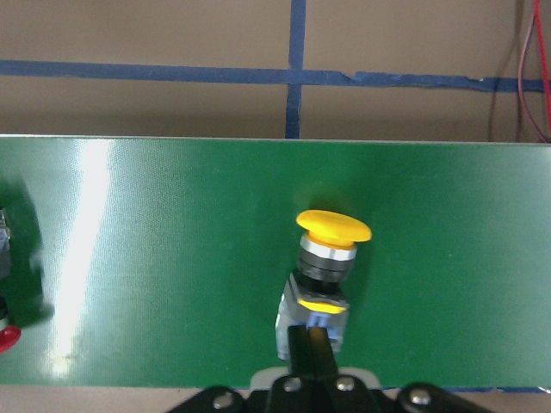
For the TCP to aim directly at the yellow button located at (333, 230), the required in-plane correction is eighteen millimetres to the right and forty-one millimetres up.
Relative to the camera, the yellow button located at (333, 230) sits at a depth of two hundred eleven millimetres.
